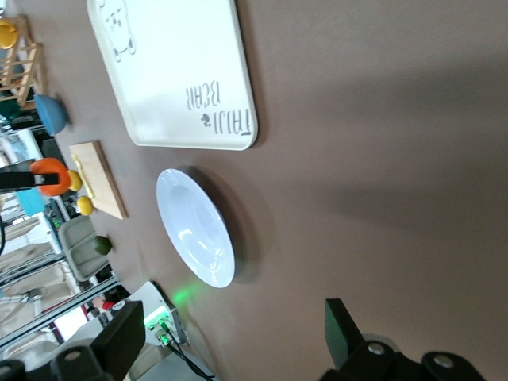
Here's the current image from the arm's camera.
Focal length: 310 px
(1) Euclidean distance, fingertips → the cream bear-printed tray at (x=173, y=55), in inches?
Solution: Roughly 14.6 inches.
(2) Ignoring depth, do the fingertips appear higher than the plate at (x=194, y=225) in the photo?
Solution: No.
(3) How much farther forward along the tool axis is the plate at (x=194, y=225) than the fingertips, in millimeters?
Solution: Around 404 millimeters forward.
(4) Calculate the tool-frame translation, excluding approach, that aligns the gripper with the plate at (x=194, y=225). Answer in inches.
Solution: Shift 3.9 inches to the left and 2.0 inches down.
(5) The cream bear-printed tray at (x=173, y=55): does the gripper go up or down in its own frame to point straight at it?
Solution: It's up in the gripper's frame.
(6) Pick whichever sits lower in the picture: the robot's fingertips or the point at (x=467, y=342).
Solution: In the picture, the point at (x=467, y=342) appears lower than the robot's fingertips.
